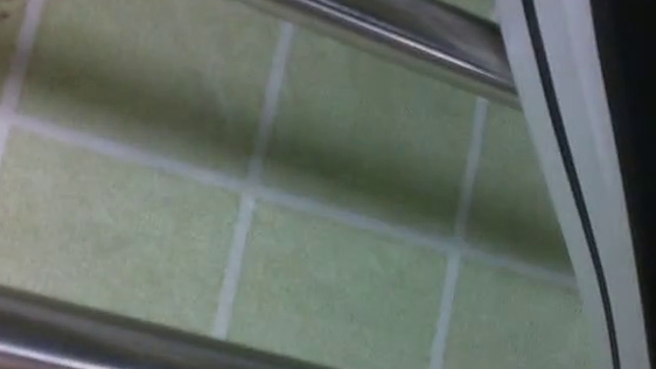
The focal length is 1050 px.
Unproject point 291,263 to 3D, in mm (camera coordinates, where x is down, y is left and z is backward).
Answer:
(17, 8, -231)

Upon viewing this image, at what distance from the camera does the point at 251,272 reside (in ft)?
0.747

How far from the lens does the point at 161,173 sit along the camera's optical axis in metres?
0.226

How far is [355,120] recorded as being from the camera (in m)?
0.246

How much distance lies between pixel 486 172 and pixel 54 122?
0.100 metres

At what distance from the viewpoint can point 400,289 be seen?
0.240m

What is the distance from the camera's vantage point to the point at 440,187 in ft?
0.822

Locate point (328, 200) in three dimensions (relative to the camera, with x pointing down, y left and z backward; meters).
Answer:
(0.004, 0.000, -0.239)

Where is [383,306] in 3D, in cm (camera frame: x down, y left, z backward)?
(2.8, -1.2, -23.7)

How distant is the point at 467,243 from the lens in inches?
9.81

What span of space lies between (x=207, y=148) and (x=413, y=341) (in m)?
0.063

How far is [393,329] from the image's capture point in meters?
0.237

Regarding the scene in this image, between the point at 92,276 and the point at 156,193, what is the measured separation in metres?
0.022

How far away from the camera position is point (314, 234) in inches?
9.28

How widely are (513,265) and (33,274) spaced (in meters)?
0.110

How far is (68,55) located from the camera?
0.226m
